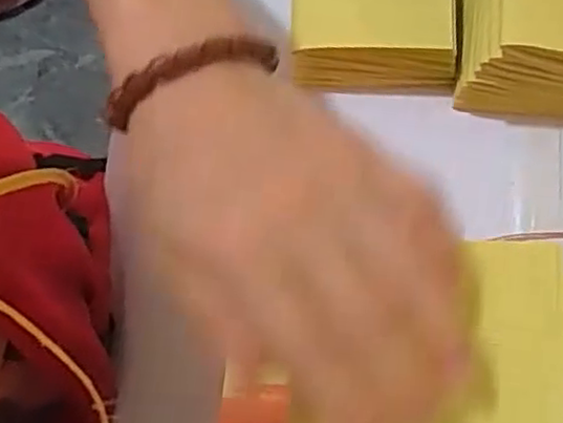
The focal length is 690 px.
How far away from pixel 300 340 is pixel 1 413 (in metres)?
0.151

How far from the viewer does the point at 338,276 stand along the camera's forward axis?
20.5 cm

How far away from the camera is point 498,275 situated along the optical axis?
0.267 m

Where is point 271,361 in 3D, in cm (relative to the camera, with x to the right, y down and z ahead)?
(-0.2, 4.5, 21.4)

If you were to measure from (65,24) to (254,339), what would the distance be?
1454 millimetres

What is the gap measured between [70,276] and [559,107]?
0.330 metres

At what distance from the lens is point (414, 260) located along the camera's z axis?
0.677ft

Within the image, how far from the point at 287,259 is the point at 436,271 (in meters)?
0.046

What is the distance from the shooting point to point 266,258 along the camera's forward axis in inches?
8.11

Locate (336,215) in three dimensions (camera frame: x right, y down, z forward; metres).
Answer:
(0.017, 0.001, 0.203)

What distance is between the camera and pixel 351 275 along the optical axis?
0.205 meters

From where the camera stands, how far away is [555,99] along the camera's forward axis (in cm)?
44.7

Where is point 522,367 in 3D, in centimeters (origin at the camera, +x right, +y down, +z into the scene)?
(9.7, 6.2, 26.6)

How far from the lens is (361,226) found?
20.3cm

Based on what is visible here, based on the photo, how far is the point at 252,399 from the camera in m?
0.286

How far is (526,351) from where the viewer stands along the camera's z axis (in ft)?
0.875
